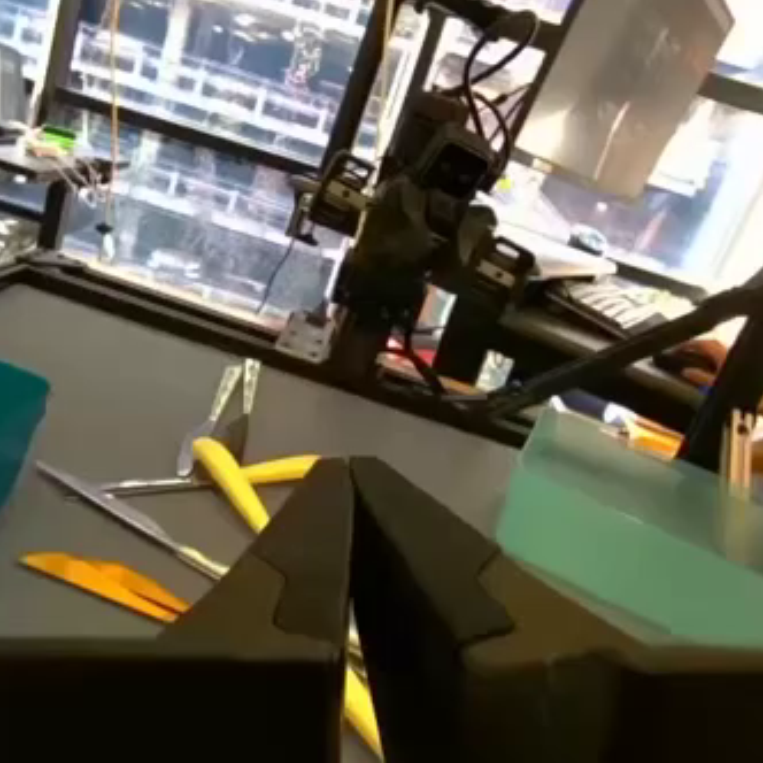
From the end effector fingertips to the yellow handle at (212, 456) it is 42.5 cm.
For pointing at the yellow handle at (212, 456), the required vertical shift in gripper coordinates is down.
